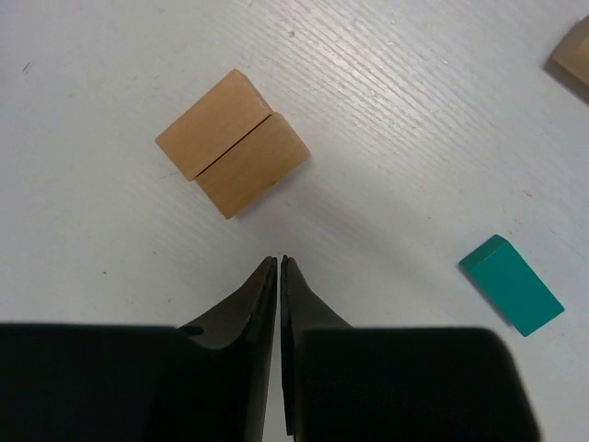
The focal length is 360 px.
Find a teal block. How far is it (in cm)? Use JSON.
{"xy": [495, 266], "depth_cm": 17.9}
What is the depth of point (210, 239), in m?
0.20
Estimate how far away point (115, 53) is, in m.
0.18
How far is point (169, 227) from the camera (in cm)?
20.1
